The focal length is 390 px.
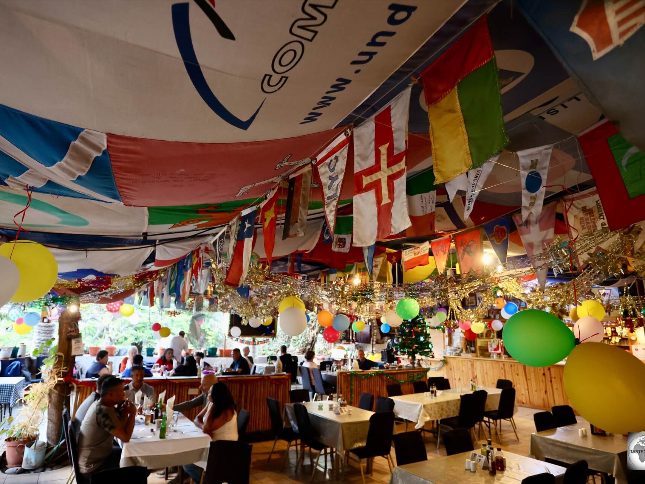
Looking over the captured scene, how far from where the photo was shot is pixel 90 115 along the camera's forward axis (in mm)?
1939

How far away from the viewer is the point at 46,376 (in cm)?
612

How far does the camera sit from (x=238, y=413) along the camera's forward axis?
17.7 ft

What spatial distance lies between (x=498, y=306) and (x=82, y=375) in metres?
12.9

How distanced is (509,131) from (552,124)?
0.34m

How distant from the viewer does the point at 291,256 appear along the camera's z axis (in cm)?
715

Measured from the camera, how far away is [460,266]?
6.08m

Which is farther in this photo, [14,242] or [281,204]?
[281,204]

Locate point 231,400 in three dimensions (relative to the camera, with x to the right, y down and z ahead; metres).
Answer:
(-1.10, 1.91, 4.62)

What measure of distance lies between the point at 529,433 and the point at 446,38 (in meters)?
9.12

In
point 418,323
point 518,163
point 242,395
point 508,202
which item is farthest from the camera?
point 418,323

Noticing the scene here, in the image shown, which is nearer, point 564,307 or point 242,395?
point 242,395

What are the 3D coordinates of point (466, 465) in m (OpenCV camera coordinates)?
(1.35, 2.11, 3.68)

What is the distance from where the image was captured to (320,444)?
5.56 metres

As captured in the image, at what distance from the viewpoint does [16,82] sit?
5.39 ft

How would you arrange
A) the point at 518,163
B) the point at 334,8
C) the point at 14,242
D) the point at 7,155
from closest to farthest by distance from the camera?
1. the point at 334,8
2. the point at 7,155
3. the point at 14,242
4. the point at 518,163

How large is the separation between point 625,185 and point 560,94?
2.73ft

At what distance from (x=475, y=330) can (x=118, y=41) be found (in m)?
11.0

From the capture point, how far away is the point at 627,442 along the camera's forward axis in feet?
14.6

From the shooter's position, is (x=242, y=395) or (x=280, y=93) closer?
(x=280, y=93)

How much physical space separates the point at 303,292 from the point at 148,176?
17.4 ft

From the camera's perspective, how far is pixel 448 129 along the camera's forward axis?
1965 mm

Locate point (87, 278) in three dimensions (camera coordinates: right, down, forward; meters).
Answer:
(-4.79, 0.74, 7.70)
